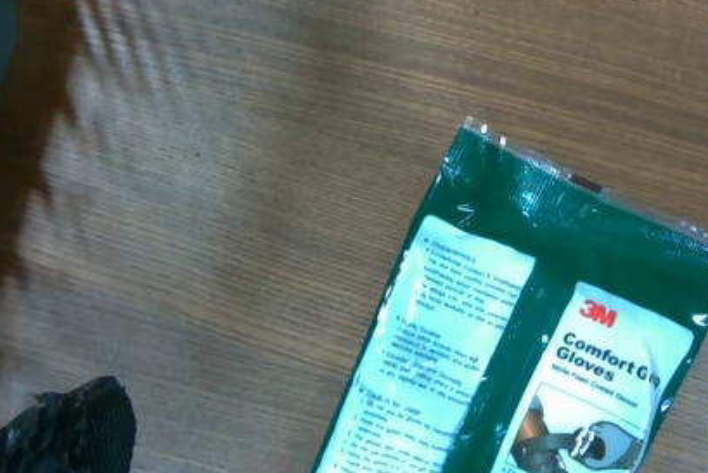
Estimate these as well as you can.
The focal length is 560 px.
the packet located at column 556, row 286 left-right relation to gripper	right
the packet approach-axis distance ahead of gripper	5.2 in
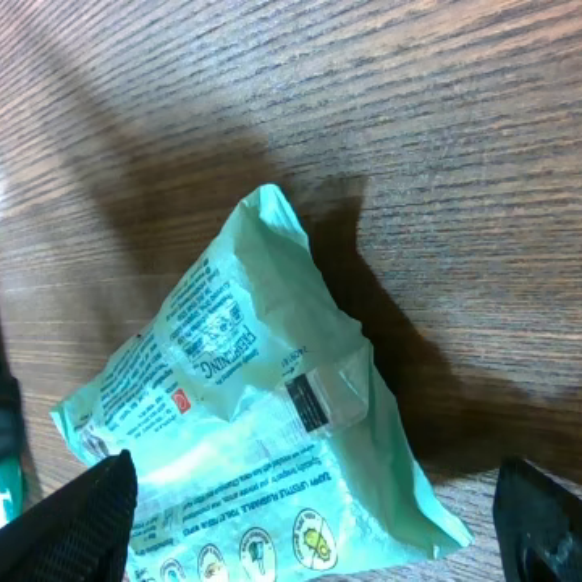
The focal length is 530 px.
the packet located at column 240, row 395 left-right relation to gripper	left
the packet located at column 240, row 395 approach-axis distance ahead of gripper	0.8 in
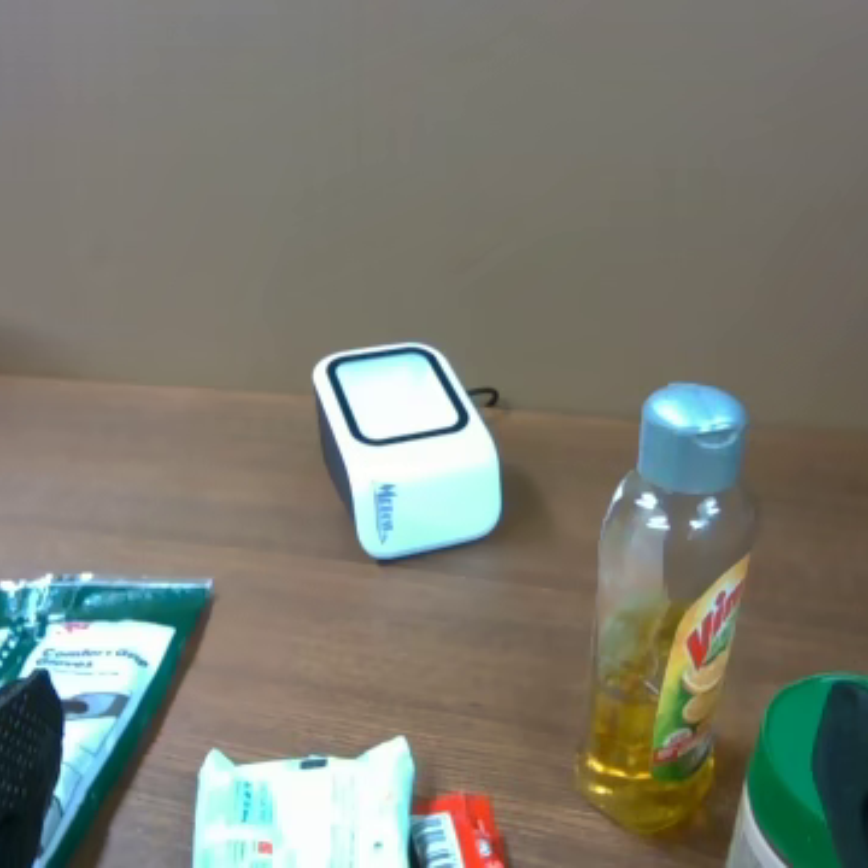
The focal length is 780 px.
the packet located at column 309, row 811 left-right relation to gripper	left
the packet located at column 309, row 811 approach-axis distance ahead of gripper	4.7 in
